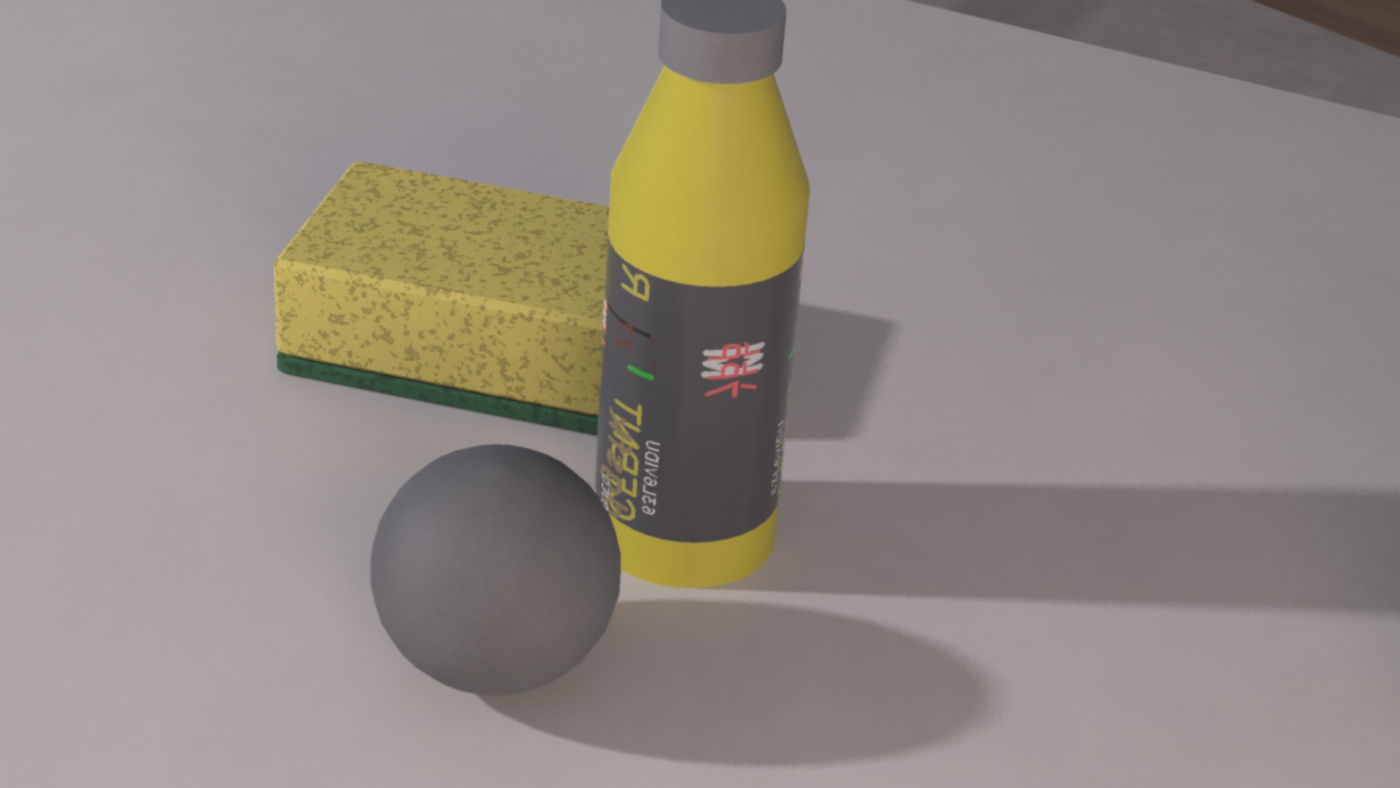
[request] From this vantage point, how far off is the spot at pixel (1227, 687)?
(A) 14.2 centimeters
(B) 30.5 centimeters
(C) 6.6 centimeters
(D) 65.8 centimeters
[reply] (D) 65.8 centimeters
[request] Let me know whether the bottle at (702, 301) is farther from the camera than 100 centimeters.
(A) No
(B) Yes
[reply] (A) No
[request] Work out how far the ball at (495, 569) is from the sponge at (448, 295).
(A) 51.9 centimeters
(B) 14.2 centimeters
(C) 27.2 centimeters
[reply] (B) 14.2 centimeters
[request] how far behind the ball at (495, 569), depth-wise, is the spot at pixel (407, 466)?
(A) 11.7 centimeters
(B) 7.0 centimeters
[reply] (A) 11.7 centimeters
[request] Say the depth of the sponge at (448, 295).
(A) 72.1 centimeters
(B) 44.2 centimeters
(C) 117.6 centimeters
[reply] (A) 72.1 centimeters
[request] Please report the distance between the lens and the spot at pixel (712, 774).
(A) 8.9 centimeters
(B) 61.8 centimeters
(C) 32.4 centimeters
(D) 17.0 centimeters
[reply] (B) 61.8 centimeters
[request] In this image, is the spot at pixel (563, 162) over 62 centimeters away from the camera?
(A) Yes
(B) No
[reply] (A) Yes
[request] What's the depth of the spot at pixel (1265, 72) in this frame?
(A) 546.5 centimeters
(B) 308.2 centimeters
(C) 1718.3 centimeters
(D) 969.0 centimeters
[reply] (B) 308.2 centimeters
